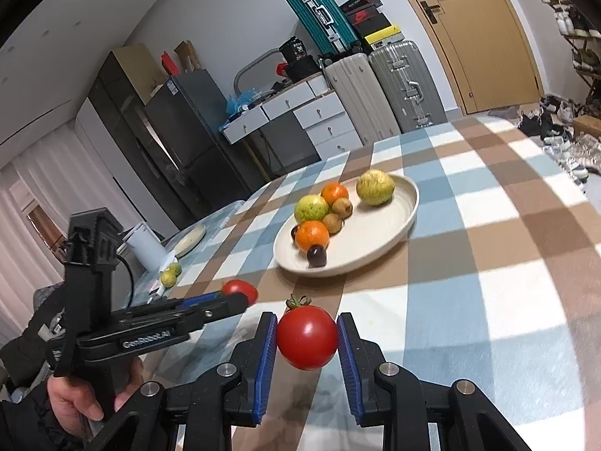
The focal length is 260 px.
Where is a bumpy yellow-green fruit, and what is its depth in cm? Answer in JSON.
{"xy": [374, 187], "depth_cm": 35.7}
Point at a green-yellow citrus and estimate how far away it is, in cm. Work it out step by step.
Pixel: (312, 208)
Edge pixels: (293, 211), (329, 206)
Size in the image = √((329 - 293)² + (211 - 206)²) = 36 px
Physical size ≈ 5.8 cm
Depth = focal length · physical size / size in the image = 260 · 5.8 / 36 = 41.9 cm
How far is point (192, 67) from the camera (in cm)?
212.0
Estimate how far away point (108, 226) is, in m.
0.142
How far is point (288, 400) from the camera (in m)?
0.215
